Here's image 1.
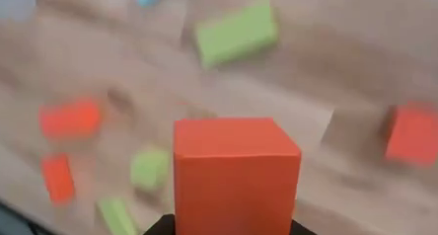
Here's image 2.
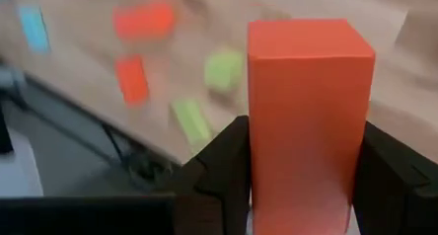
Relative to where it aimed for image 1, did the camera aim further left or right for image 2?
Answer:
left
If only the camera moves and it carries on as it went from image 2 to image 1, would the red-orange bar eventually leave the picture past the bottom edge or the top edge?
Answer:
the bottom edge
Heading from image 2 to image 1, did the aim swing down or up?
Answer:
up
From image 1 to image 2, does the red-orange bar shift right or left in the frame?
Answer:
right
